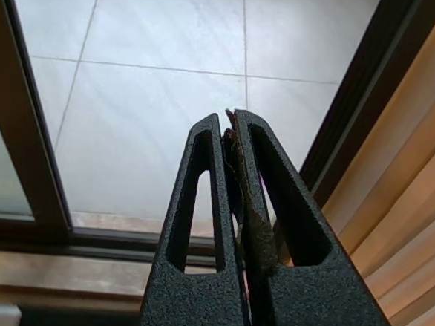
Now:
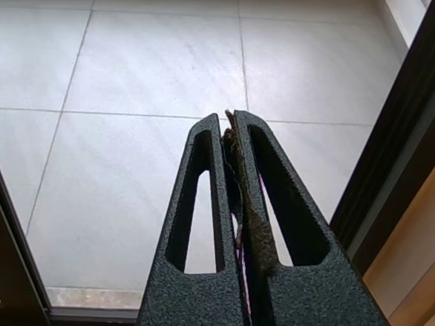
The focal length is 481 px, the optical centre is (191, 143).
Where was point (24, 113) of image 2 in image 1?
[45, 61]
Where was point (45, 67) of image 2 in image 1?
[63, 19]
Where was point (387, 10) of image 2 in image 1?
out of view
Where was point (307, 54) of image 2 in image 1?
[304, 16]
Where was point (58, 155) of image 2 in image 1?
[76, 100]
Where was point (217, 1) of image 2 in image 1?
out of view
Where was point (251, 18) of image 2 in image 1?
out of view
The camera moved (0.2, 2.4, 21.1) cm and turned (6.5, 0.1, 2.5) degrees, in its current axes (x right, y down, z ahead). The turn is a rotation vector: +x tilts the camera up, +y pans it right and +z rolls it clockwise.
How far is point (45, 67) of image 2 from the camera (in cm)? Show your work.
Same point in image 1: (63, 19)
Lens distortion: small
Corrected for the turn = (63, 19) rotated by (-6.5, -0.1, -2.5) degrees = (61, 81)
Disparity in x = 61 − 45 = 16 px
Pixels from centre = 61 − 191 = -130 px
Depth = (focal length × move right − pixels from centre × move ahead) / disparity = (481 × 0.2 − (-130) × 21.1) / 16 = (96.2 − (-2743)) / 16 = 2839.2 / 16 = 177.4 cm
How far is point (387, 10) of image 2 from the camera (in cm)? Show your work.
Same point in image 1: out of view, so can't triangulate
Depth ≈ 200.4 cm
